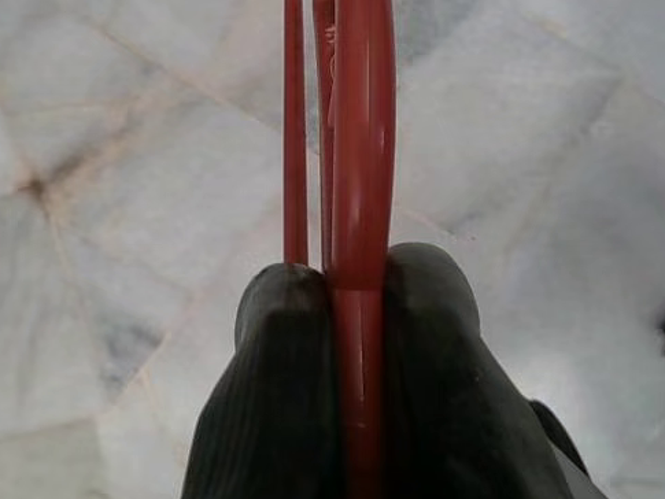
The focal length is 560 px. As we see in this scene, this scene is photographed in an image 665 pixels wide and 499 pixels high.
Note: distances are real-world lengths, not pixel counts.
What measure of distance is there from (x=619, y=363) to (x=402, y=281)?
0.631 m

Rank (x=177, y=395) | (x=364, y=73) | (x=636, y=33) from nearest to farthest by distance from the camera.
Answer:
(x=364, y=73), (x=636, y=33), (x=177, y=395)

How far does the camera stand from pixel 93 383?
698 millimetres

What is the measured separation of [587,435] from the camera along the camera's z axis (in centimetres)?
62.6

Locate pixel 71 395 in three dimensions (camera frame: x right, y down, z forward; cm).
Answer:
(-33.6, 18.9, 70.4)

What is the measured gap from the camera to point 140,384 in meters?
0.689

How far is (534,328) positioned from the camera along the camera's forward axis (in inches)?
24.73

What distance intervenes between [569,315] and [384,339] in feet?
1.991

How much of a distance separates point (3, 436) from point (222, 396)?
2.694 ft

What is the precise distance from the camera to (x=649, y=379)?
0.618m

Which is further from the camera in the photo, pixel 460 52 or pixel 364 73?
pixel 460 52

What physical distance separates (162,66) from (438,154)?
0.344 metres

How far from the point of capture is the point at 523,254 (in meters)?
0.627

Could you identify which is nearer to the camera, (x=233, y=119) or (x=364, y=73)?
(x=364, y=73)

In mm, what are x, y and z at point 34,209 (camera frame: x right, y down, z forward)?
(-380, -52, 697)

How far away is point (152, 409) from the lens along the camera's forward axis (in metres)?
0.689

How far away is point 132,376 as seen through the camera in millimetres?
690
